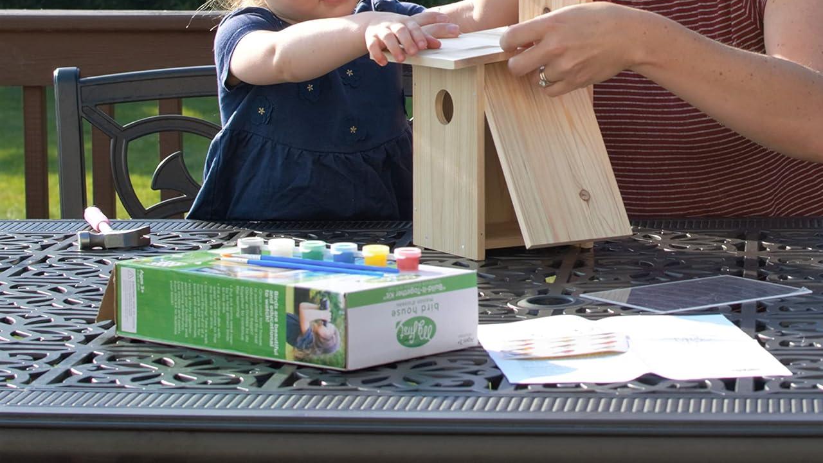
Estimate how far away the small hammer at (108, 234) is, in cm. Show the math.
Edge pixels: (78, 234), (150, 233)
Actual size across the line of sight ≈ 7.8 cm
Size in the image = √((150 − 78)² + (234 − 233)²) = 72 px
Focal length ≈ 2230 px
Distance from the camera = focal length × actual size / size in the image = 2230 × 7.8 / 72 = 241.6 cm
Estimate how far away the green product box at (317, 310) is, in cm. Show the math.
Edge pixels: (114, 296), (477, 322)
Actual size across the line of sight ≈ 32.5 cm
Size in the image = √((477 − 114)² + (322 − 296)²) = 364 px
Distance from the camera = focal length × actual size / size in the image = 2230 × 32.5 / 364 = 199.1 cm
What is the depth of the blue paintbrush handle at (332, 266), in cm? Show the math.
Edge pixels: (247, 259), (399, 272)
Actual size across the line of sight ≈ 13.9 cm
Size in the image = √((399 − 247)² + (272 − 259)²) = 153 px
Distance from the camera = focal length × actual size / size in the image = 2230 × 13.9 / 153 = 202.6 cm
